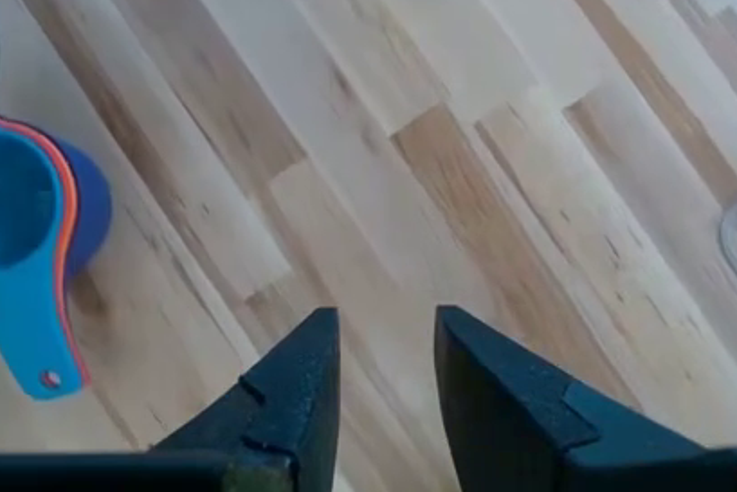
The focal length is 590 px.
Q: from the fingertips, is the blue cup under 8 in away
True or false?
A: false
